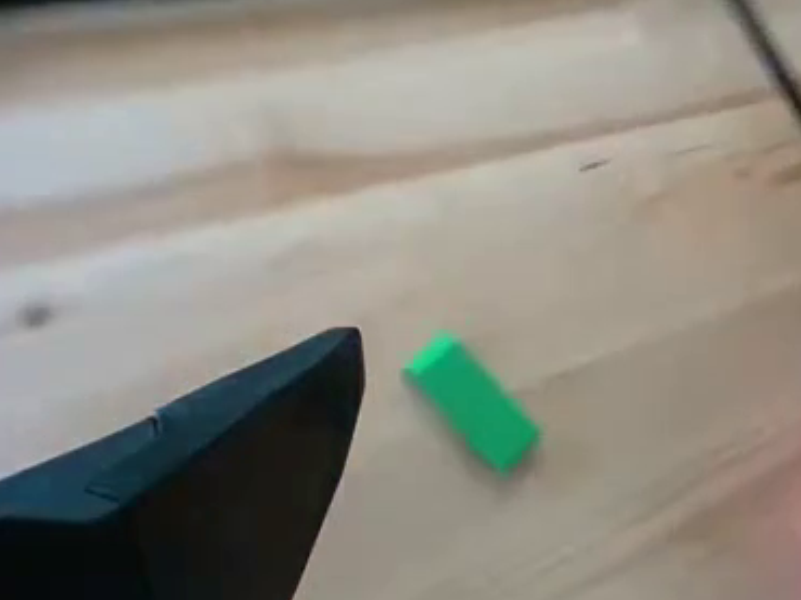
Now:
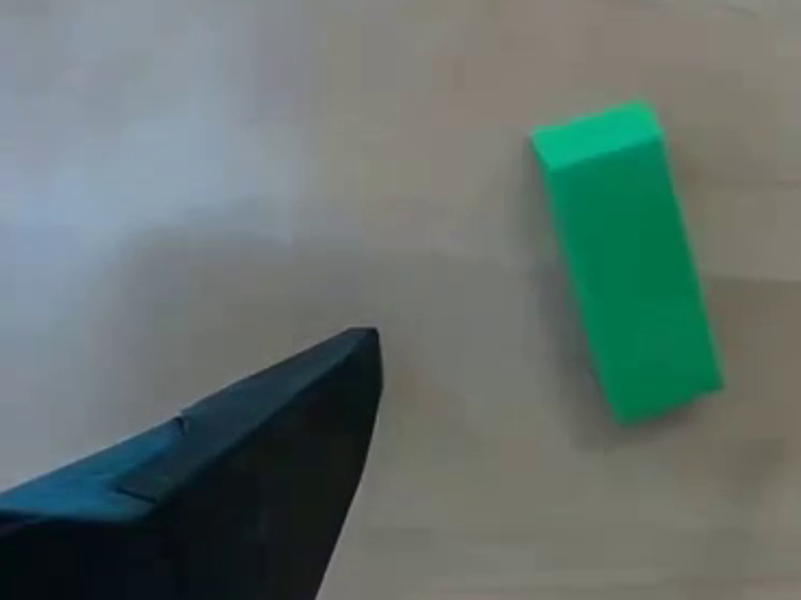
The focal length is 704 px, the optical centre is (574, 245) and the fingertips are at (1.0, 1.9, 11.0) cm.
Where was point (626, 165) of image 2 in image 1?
[450, 356]
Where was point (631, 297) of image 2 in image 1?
[477, 410]
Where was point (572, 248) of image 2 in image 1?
[441, 401]
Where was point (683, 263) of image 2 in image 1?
[494, 389]
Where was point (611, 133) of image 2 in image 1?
[437, 348]
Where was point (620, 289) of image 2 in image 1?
[470, 409]
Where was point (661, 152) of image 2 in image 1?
[462, 345]
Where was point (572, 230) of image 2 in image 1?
[437, 394]
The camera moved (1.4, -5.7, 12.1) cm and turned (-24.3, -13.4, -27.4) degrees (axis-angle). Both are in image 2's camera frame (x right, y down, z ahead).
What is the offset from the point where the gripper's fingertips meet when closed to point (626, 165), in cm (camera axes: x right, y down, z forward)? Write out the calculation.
Match in image 1: (450, 356)
Lens distortion: small
With the camera's turn undone = (450, 356) rotated by (24.3, 13.4, 27.4) degrees = (646, 31)
Shift in y = 31 − 165 = -134 px
Pixels from centre = 31 − 245 = -214 px
Depth = (focal length × move down − pixels from centre × move ahead) / shift = (704 × (-5.7) − (-214) × 12.1) / (-134) = (-4012.8 − (-2589.4)) / (-134) = -1423.4 / (-134) = 10.6 cm
Right of the camera = (x − centre x) × depth / focal length = (626 − 574) × 10.6 / 704 = 0.8 cm
Down from the camera = (y − centre y) × depth / focal length = (165 − 245) × 10.6 / 704 = -1.2 cm
Offset = (right, down, depth) − fingertips = (0.8, -1.2, 10.6) − (1.0, 1.9, 11.0) = (-0.2, -3.1, -0.4) cm
If I closed now, would that point be between the fingertips? no
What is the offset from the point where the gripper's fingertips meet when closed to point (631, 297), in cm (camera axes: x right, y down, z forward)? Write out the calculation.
Match in image 1: (477, 410)
Lens distortion: small
With the camera's turn undone = (477, 410) rotated by (24.3, 13.4, 27.4) degrees = (645, 93)
Shift in y = 93 − 297 = -204 px
Pixels from centre = 93 − 245 = -152 px
Depth = (focal length × move down − pixels from centre × move ahead) / shift = (704 × (-5.7) − (-152) × 12.1) / (-204) = (-4012.8 − (-1839.2)) / (-204) = -2173.6 / (-204) = 10.7 cm
Right of the camera = (x − centre x) × depth / focal length = (631 − 574) × 10.7 / 704 = 0.9 cm
Down from the camera = (y − centre y) × depth / focal length = (297 − 245) × 10.7 / 704 = 0.8 cm
Offset = (right, down, depth) − fingertips = (0.9, 0.8, 10.7) − (1.0, 1.9, 11.0) = (-0.1, -1.1, -0.3) cm
If I closed now, would that point be between the fingertips? maybe
